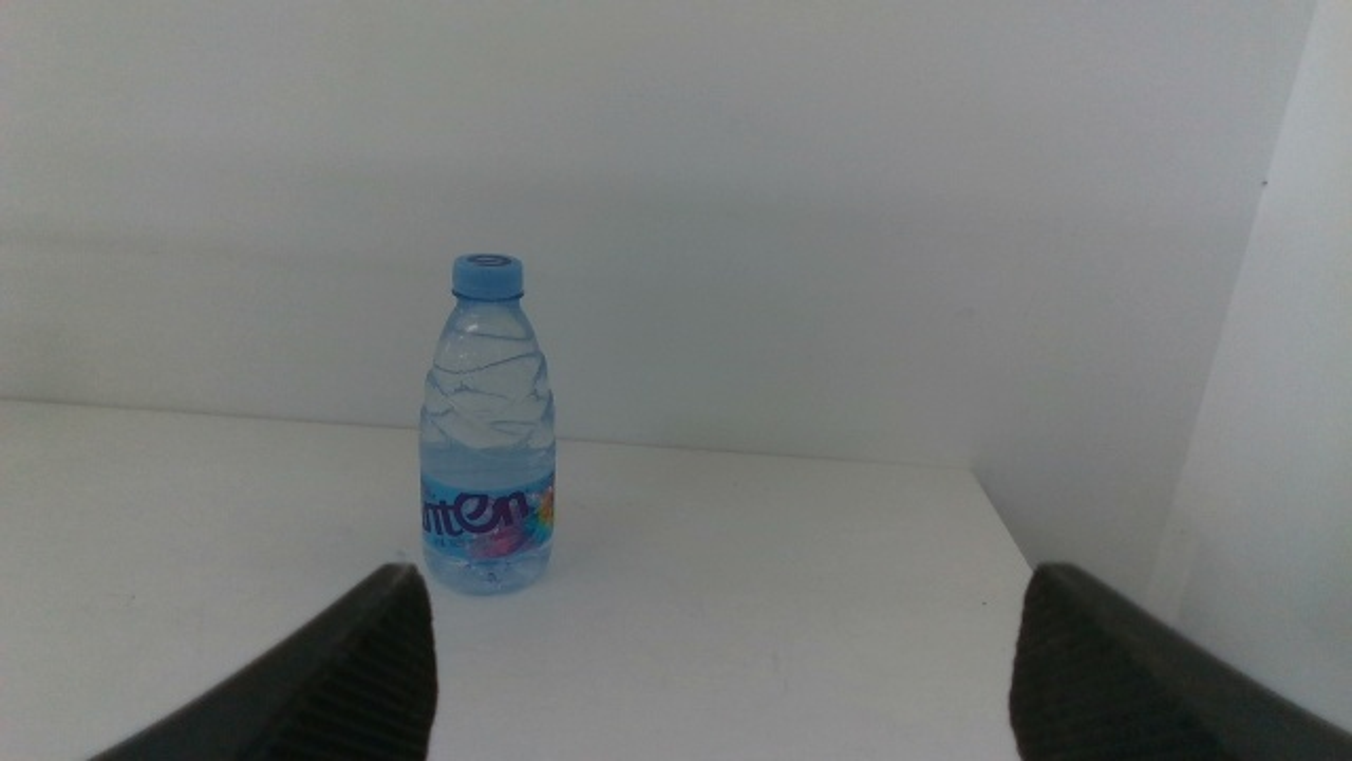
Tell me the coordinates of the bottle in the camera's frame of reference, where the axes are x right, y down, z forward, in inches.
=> (-3.5, 0.9, 17.4)
